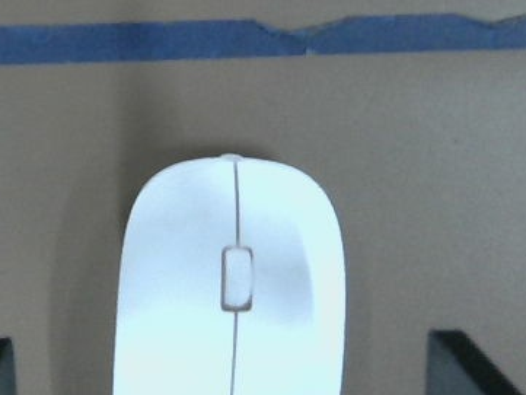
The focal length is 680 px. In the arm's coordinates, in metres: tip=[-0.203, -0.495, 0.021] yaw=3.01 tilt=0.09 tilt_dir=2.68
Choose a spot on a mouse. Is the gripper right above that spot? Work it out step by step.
Mouse: pixel (229, 324)
Spot straight below the gripper: (213, 340)
Error right in the picture ≈ 0.004 m
Error up in the picture ≈ 0.003 m
Picture right, in the arm's axes = (cos(yaw), sin(yaw)) = (cos(3.01), sin(3.01)) = (-0.991, 0.131)
Picture up, in the arm's axes = (-sin(yaw), cos(yaw)) = (-0.131, -0.991)
Move = error right · picture right + error up · picture up = 0.004 · (-0.991, 0.131) + 0.003 · (-0.131, -0.991) = (-0.004, -0.002) m
New position = tip + move = (-0.203, -0.495) + (-0.004, -0.002) = (-0.207, -0.497) m
Distance to move = √((-0.004)² + (-0.002)²) = 0.004 m
Lined up (within 0.02 m)? 0.004 < 0.02, so yes
